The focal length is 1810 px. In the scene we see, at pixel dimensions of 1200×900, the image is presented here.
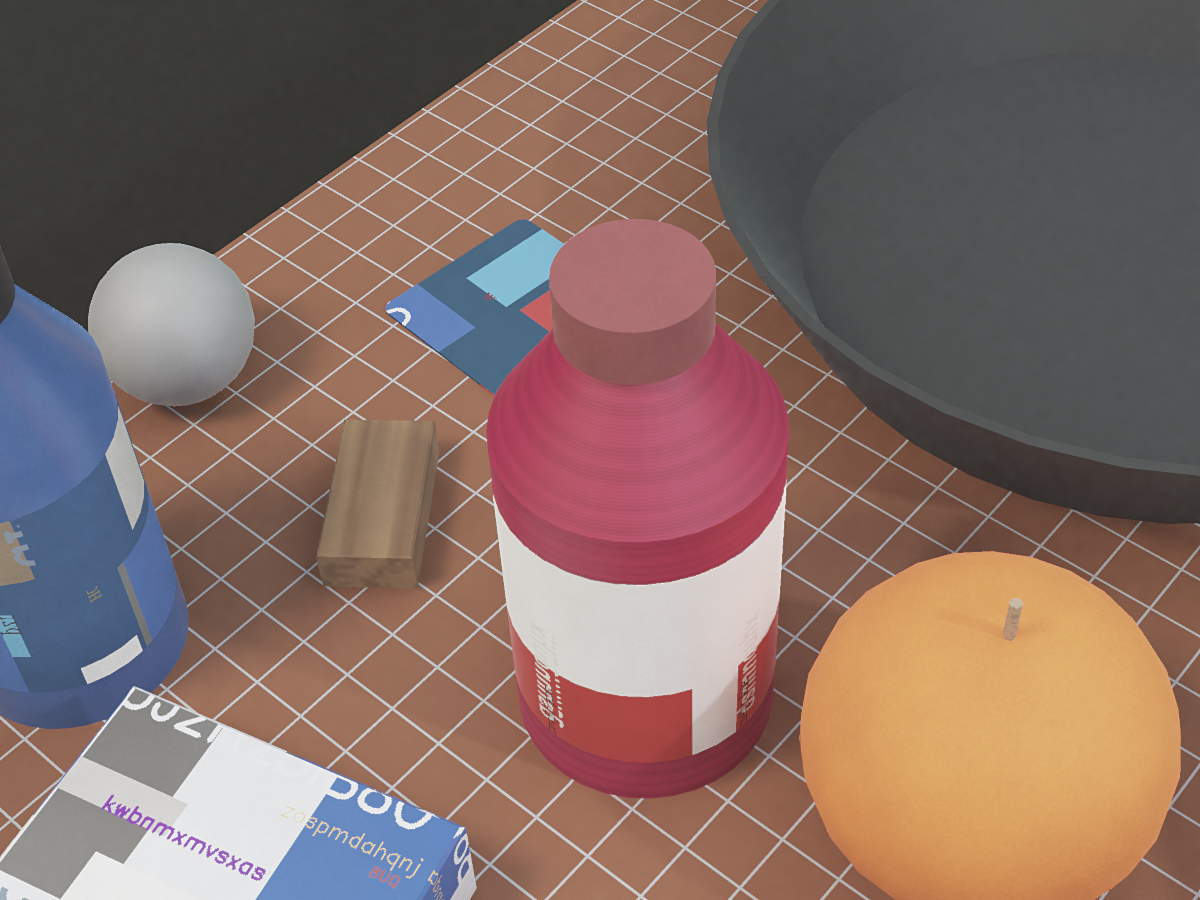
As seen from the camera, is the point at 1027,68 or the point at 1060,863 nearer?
the point at 1060,863

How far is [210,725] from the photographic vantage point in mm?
387

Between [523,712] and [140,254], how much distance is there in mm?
159

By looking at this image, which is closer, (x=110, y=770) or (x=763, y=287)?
(x=110, y=770)

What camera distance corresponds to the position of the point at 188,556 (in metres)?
0.454

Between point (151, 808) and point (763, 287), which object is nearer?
point (151, 808)

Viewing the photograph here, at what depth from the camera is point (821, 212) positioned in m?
0.525

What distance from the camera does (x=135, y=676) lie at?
41.9cm

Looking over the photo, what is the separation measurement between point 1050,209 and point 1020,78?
0.203 ft

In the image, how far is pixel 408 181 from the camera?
0.548 meters

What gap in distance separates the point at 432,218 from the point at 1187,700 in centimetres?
25.4

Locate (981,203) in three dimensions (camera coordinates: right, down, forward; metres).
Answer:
(0.110, -0.071, 0.525)

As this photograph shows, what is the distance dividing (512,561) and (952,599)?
8.7 cm

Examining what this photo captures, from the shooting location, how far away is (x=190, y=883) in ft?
1.190

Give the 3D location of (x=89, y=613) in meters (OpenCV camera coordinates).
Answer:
(-0.111, 0.036, 0.396)

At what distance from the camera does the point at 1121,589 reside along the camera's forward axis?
1.431ft

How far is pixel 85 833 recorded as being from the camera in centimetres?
37.1
